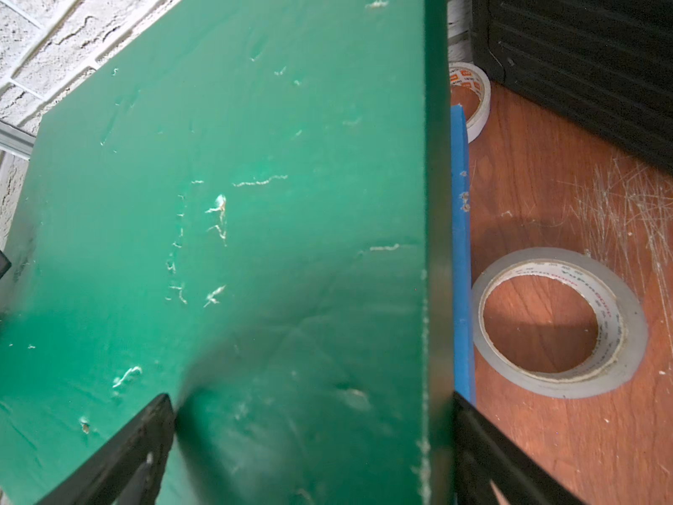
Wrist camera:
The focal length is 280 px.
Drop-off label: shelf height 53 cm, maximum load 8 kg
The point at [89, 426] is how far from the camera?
11.2 centimetres
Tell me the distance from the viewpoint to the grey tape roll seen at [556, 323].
24.8 centimetres
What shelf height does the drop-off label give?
53 cm
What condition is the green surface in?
It is scuffed, with scratches and small pale nicks.
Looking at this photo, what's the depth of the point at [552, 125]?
28.3 centimetres
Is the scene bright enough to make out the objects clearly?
Yes, it is lit well enough to see them clearly.
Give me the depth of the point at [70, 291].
14.8 centimetres
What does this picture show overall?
A close-up of a scuffed green surface between dark gripper fingers, with rolls of tape on a reddish-brown wooden surface and white brick in the background.
